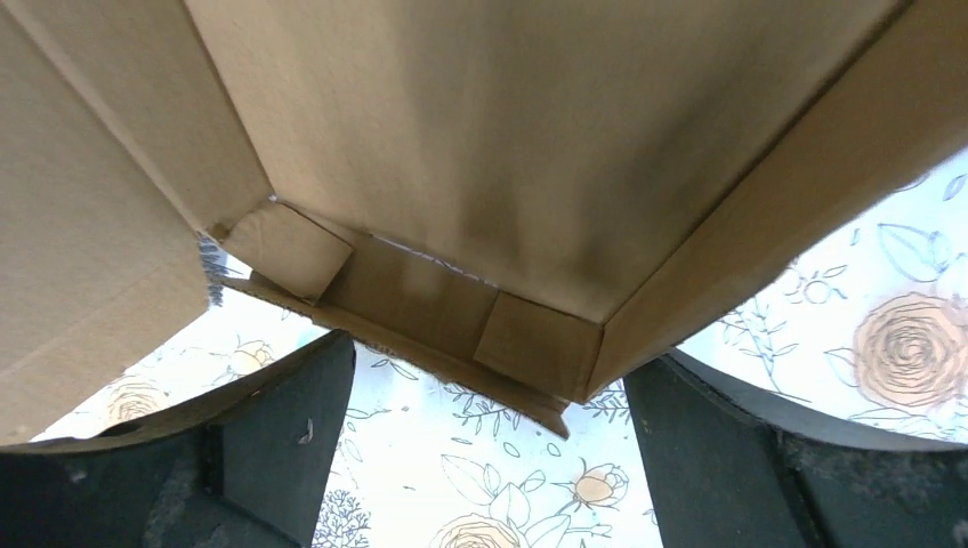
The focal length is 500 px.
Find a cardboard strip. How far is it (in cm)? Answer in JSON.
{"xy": [276, 242], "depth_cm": 16.3}
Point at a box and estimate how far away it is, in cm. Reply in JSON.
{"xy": [509, 182], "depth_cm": 11.5}
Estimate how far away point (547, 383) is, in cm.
14.7
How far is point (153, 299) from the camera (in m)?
0.164
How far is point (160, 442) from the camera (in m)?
0.066
